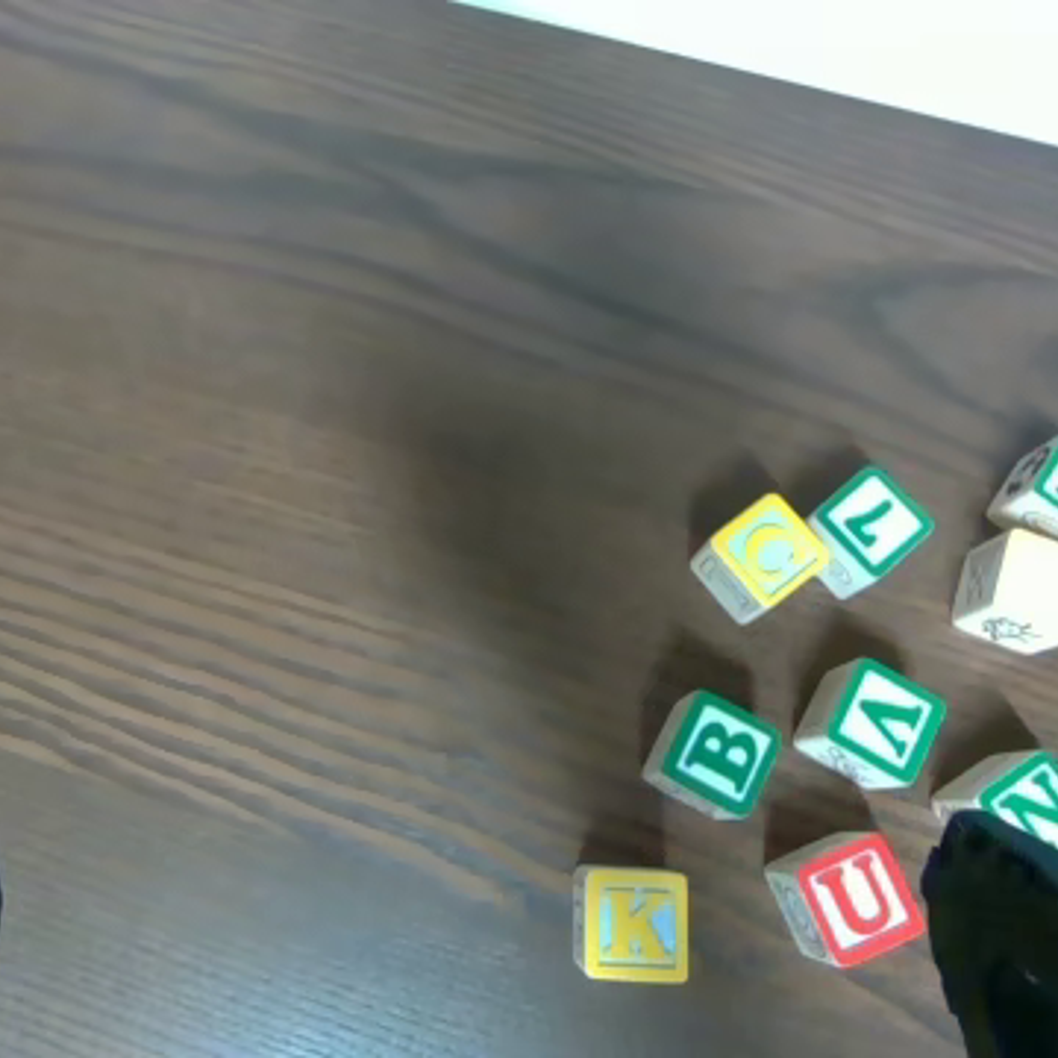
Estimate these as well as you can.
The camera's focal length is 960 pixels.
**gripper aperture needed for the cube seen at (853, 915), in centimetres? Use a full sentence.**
From the image, the width of the cube seen at (853, 915) is estimated at 3.8 cm.

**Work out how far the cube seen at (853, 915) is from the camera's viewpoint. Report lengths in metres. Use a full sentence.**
Along the camera's viewing axis, the cube seen at (853, 915) is 0.280 m out.

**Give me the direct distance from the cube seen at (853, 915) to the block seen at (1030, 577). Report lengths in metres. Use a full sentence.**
The segment joining the cube seen at (853, 915) and the block seen at (1030, 577) has a length of 0.124 m.

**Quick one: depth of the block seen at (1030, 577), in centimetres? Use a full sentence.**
The distance from the camera to the block seen at (1030, 577) is 30.9 cm.

